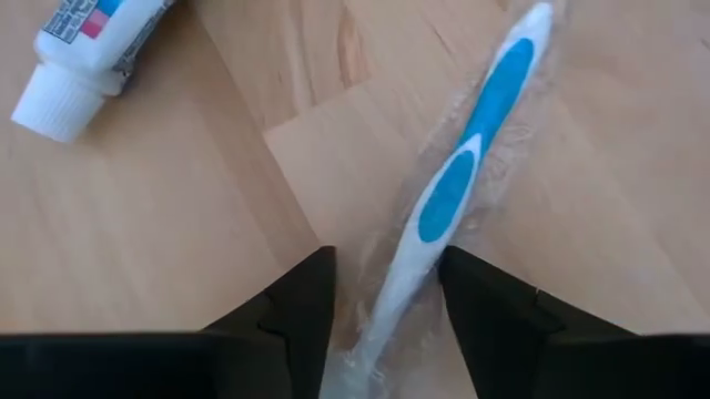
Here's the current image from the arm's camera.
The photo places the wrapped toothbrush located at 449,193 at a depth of 9.7 centimetres.
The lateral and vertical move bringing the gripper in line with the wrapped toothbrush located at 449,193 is 1.5 centimetres right and 2.5 centimetres up.
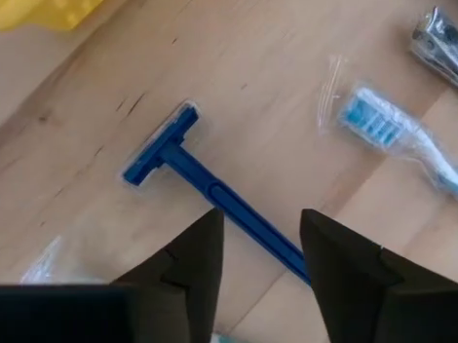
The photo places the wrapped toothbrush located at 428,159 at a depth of 16.7 centimetres.
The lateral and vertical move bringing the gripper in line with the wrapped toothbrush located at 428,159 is 9.3 centimetres right and 0.4 centimetres up.
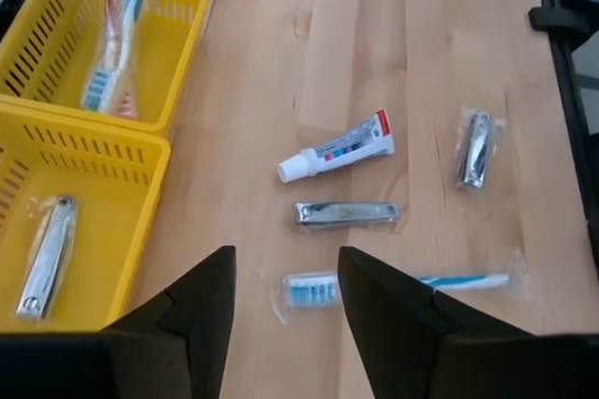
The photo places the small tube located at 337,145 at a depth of 26.2 centimetres.
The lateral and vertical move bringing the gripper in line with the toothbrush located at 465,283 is 13.5 centimetres right and 8.2 centimetres down.
